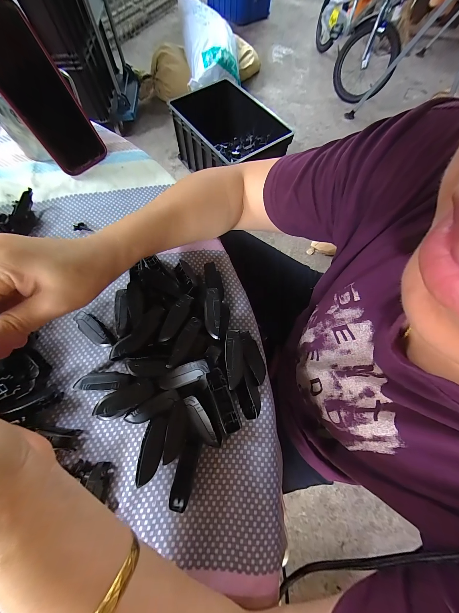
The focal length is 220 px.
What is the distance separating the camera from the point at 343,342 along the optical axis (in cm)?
26.4

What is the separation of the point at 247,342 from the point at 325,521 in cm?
102.6

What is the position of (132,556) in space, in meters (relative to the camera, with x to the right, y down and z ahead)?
(-0.058, 0.148, 0.136)

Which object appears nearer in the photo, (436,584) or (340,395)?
(436,584)

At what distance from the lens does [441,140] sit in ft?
0.513

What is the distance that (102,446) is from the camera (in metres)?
0.214

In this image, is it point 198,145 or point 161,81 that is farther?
point 161,81

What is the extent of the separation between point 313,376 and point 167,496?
206mm

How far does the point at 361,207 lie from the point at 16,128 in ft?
1.521

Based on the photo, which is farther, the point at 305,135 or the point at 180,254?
the point at 305,135

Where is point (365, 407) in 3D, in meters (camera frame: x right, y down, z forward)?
(0.125, 0.092, 0.211)

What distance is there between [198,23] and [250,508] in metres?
2.595

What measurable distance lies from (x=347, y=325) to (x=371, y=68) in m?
2.680

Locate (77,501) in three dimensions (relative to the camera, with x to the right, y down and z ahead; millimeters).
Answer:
(-93, 118, 136)

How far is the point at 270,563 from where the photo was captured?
0.635 feet

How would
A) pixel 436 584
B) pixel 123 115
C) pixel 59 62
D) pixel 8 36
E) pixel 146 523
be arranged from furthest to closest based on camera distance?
pixel 123 115 > pixel 59 62 > pixel 8 36 > pixel 146 523 > pixel 436 584

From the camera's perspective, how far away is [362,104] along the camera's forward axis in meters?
1.673

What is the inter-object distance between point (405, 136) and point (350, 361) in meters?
0.212

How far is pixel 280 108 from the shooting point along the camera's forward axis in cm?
167.1

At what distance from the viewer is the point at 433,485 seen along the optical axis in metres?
0.155

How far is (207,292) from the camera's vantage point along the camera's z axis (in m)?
0.235

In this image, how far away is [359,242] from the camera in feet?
0.744

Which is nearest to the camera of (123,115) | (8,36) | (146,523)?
(146,523)
